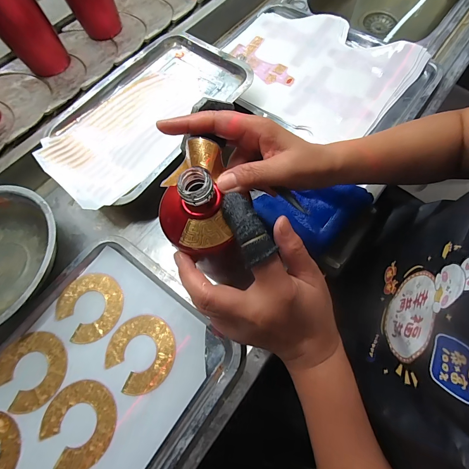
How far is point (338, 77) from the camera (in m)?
0.493
